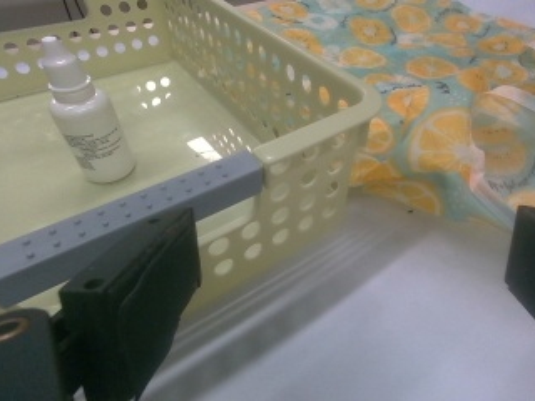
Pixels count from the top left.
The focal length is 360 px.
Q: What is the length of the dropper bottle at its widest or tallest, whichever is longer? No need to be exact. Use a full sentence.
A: The true length of the dropper bottle, not its pixel size, is 0.08 m.
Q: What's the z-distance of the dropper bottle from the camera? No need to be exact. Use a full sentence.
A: Seen from the camera, the dropper bottle lies at a depth of 0.20 m.
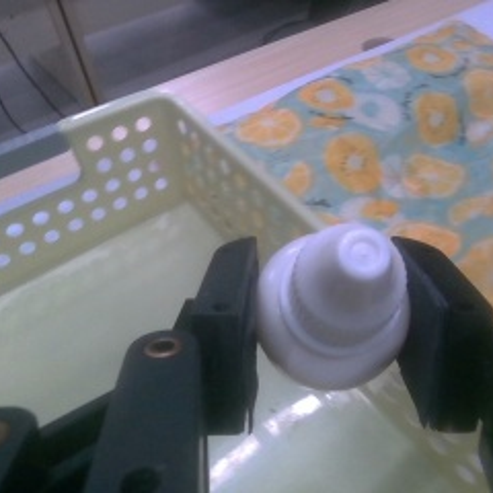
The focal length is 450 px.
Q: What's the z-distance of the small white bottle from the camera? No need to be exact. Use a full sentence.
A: Seen from the camera, the small white bottle lies at a depth of 0.08 m.
